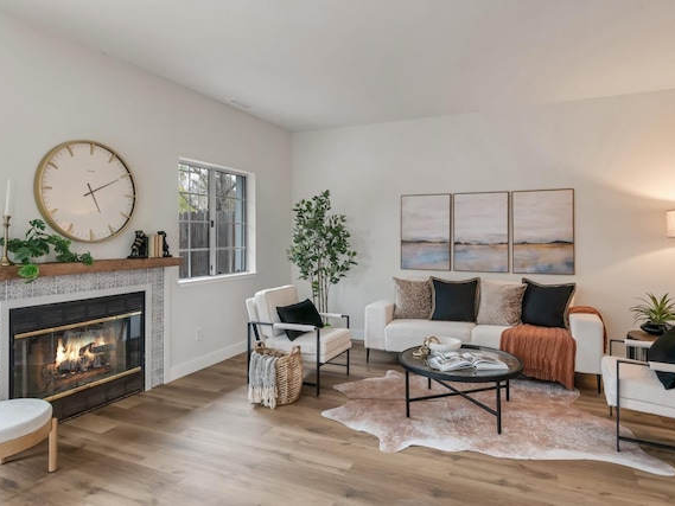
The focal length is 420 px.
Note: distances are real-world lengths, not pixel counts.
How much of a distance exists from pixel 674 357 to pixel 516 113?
317 centimetres

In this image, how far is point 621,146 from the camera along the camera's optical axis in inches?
172

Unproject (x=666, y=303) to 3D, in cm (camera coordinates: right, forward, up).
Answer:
(329, 413, -51)

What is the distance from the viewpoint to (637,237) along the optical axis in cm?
432

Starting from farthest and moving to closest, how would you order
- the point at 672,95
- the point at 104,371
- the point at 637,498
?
the point at 672,95, the point at 104,371, the point at 637,498

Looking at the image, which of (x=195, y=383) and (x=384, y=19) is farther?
(x=195, y=383)

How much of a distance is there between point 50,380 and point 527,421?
11.4 ft

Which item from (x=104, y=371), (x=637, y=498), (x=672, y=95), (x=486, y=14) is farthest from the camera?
(x=672, y=95)

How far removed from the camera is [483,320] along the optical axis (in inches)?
173

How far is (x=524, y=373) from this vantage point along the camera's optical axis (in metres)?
3.85

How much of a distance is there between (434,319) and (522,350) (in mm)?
968

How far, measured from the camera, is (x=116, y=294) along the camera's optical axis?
11.5ft

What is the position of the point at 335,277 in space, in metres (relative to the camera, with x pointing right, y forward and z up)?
(-0.03, 5.43, -0.32)

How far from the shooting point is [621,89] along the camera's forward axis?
4.14 metres

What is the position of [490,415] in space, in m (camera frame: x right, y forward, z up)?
(1.15, 3.14, -1.23)

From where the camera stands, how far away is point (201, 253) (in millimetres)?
4635

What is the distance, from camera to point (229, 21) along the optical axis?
2.90m

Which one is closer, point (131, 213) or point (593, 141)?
point (131, 213)

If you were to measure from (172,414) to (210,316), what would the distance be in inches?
55.7

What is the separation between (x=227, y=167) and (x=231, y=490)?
11.3ft

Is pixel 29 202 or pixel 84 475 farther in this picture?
pixel 29 202

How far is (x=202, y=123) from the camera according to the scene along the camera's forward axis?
4410 mm

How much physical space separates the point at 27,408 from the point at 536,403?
3.56 m
